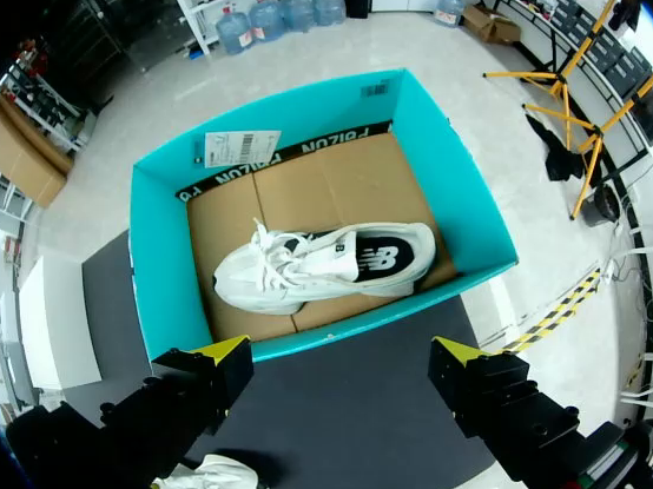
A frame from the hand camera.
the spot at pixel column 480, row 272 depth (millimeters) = 245
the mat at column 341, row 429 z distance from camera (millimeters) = 303
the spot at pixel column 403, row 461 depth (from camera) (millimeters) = 277
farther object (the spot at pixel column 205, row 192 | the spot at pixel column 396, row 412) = spot at pixel column 205, row 192
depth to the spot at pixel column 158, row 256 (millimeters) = 284
